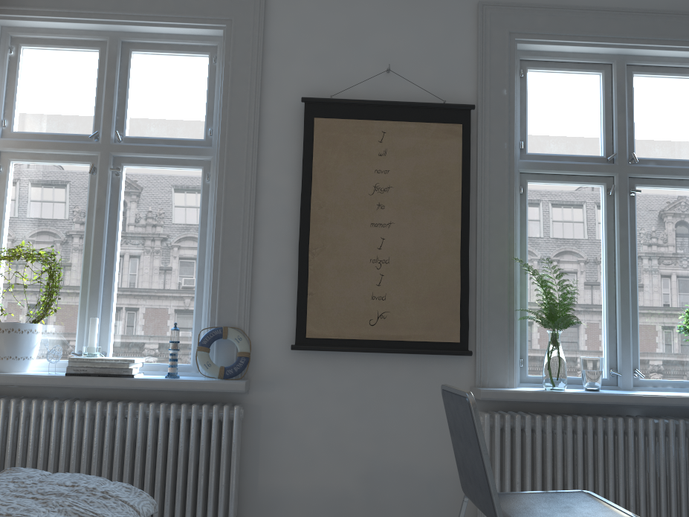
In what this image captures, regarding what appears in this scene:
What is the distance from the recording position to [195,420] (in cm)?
269

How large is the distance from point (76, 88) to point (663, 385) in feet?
10.1

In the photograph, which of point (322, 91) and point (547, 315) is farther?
point (322, 91)

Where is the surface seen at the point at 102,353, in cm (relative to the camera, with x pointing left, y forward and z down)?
(109, 294, 43)

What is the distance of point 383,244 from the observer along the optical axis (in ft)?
9.59

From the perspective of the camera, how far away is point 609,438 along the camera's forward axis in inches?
109

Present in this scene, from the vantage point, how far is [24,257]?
2.84 m

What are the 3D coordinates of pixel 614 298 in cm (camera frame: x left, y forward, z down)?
(-125, 308, 19)

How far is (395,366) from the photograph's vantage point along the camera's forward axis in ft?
9.50

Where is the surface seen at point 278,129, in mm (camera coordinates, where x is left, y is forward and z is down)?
(302, 3011, -587)

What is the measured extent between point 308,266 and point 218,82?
3.24 ft

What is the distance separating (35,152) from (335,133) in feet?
4.57

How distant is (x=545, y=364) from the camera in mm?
2835

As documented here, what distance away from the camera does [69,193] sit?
305 cm

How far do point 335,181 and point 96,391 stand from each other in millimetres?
1387

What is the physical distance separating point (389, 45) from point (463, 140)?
569mm

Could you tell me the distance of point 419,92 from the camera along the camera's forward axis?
121 inches

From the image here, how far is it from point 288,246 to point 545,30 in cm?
158

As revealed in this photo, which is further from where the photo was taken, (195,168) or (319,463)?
(195,168)

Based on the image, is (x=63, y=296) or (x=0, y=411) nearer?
(x=0, y=411)

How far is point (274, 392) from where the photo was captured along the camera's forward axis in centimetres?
286
